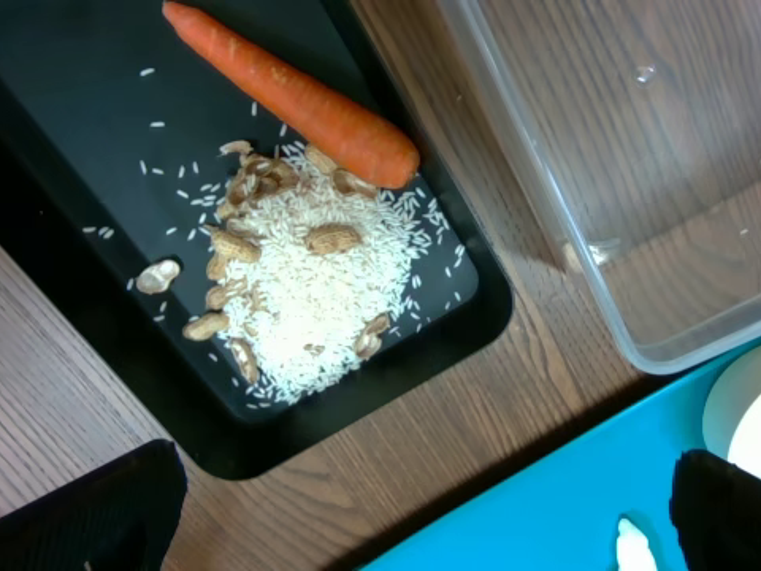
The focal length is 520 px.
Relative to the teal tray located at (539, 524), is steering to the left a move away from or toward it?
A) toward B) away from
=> B)
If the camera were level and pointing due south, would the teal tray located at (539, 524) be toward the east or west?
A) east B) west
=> B)
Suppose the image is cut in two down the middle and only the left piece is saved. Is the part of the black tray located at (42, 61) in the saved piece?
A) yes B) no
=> A)
